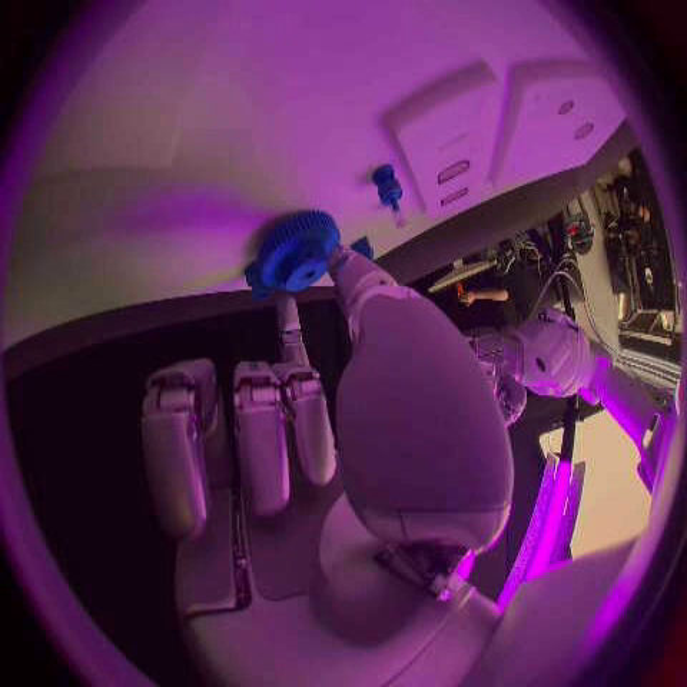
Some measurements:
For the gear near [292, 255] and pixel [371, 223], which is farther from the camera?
The farther one is pixel [371, 223].

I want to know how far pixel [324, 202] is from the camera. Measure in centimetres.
It's about 10.7 centimetres away.

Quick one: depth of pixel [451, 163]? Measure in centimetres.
It's about 8.5 centimetres away.

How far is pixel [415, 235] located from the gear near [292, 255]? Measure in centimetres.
Looks like 17.0 centimetres.

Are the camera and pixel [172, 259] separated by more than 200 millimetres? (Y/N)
N

